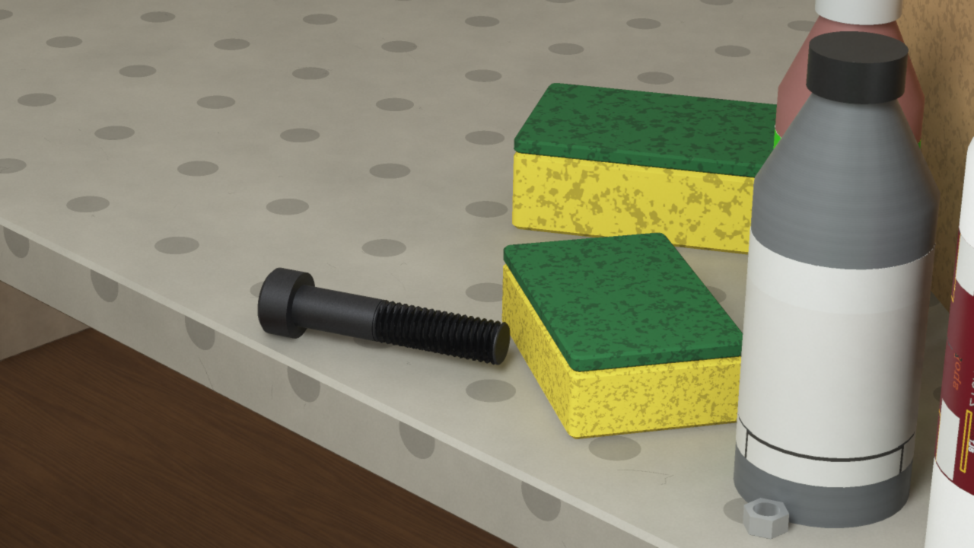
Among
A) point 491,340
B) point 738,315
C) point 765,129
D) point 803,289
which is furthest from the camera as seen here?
point 765,129

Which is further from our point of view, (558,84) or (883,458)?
(558,84)

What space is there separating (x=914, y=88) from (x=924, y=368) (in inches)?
4.18

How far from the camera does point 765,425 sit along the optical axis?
75.5 cm

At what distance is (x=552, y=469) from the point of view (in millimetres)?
790

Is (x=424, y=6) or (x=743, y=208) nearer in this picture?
(x=743, y=208)

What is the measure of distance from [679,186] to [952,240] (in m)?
0.112

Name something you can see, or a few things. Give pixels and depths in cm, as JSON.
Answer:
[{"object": "bolt", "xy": [375, 320], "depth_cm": 85.6}, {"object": "nut", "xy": [765, 518], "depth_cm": 74.9}]

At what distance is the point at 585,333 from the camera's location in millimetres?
811

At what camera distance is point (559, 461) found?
2.608ft

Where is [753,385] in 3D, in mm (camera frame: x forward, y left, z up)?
(755, -85, -35)

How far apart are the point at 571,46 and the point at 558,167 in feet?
0.788

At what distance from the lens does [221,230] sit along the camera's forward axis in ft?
3.173

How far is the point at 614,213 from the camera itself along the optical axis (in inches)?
37.76

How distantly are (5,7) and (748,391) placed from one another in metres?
0.600

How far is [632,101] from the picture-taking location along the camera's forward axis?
1.000 m

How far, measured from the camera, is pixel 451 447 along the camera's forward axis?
2.651ft

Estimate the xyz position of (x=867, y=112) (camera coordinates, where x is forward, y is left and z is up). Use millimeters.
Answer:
(717, -115, 49)
